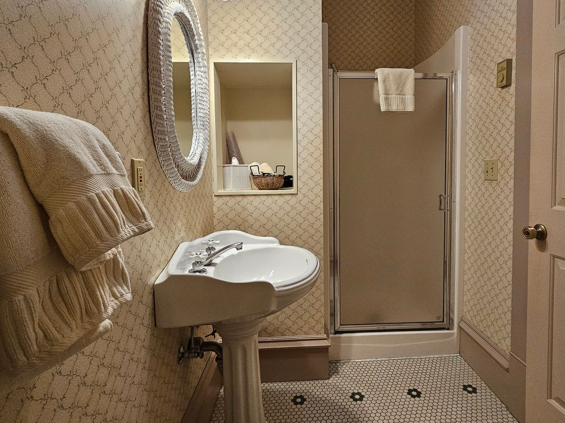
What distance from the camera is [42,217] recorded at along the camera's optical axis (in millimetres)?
464

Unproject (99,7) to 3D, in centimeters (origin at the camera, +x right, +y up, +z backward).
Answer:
(-42, 48, -76)

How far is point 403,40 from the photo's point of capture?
236cm

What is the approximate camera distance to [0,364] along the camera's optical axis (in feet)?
1.43

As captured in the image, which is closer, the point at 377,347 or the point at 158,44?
the point at 158,44

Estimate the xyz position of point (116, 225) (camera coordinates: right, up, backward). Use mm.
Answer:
(-238, -18, -501)

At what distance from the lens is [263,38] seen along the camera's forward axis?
164cm

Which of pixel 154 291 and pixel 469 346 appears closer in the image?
pixel 154 291

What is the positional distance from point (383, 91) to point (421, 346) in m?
1.48

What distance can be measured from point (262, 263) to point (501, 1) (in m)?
1.59

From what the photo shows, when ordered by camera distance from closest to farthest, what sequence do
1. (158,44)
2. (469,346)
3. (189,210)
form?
(158,44)
(189,210)
(469,346)

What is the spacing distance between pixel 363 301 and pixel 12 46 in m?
1.83

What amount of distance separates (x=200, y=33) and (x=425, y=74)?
4.88ft

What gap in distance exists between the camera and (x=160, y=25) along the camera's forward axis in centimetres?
104

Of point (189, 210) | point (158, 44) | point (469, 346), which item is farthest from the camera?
point (469, 346)

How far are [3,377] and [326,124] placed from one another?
5.21 ft

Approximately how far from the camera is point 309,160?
1692 mm

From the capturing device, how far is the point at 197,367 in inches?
59.5

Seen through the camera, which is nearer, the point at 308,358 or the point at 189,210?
the point at 189,210

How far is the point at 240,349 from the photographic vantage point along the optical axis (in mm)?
1239

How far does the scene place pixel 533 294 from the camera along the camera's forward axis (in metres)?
1.19

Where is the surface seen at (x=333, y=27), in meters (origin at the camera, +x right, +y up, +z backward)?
(0.40, 1.41, -2.34)

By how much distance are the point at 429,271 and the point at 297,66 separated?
1388 mm
